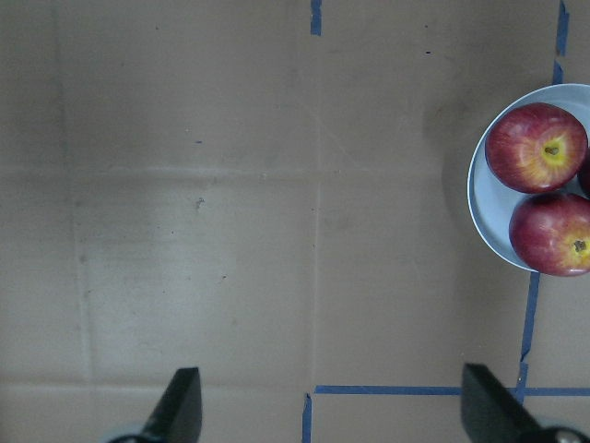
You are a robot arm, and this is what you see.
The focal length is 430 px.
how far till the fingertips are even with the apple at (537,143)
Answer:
~20.4 cm
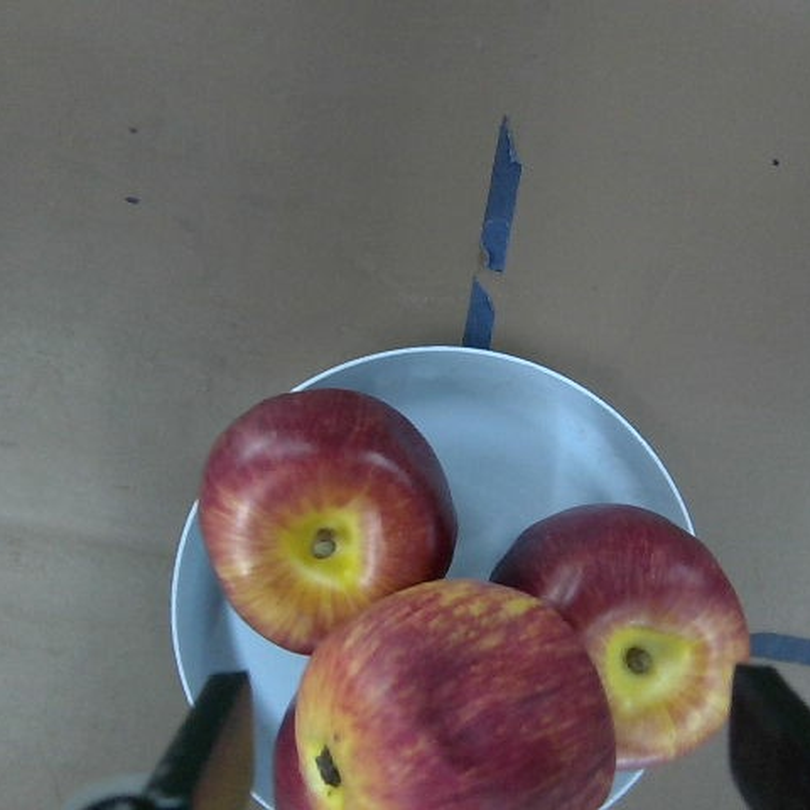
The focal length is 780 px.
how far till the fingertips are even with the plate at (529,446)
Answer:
~11.9 cm
